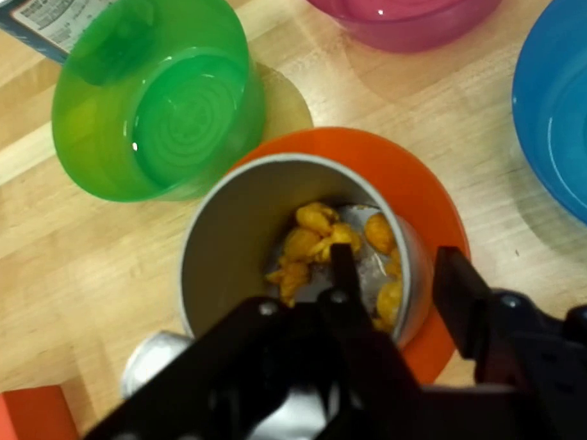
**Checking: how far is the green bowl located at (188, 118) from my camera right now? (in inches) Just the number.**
11.2

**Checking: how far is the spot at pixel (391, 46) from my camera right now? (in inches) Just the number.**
9.1

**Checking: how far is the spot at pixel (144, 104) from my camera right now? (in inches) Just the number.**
11.7

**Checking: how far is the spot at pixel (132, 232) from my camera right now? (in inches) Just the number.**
11.2

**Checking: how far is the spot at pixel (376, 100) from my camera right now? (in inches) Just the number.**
9.6

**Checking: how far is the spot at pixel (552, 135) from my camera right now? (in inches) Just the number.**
8.0

